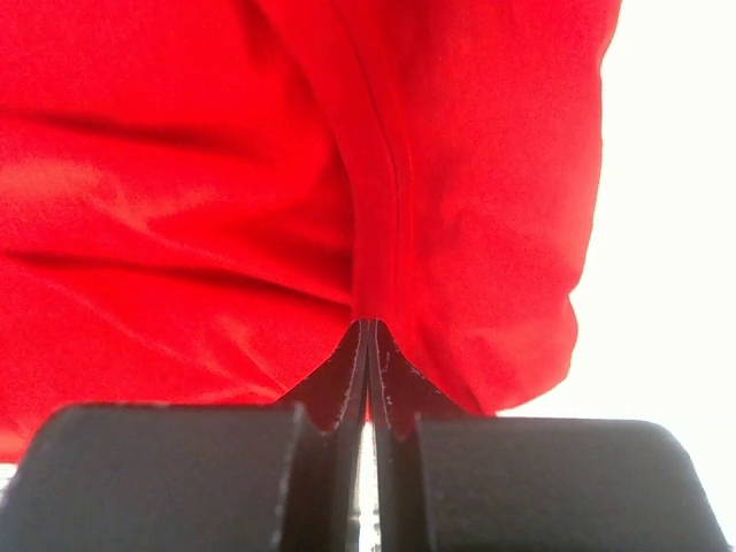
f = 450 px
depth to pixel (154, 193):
5.6 inches
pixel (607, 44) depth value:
4.7 inches
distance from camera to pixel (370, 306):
6.4 inches
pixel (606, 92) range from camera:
5.1 inches
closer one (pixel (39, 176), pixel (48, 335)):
pixel (39, 176)
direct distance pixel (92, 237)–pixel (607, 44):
6.7 inches
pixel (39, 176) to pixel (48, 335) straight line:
2.7 inches
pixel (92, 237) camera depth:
6.1 inches
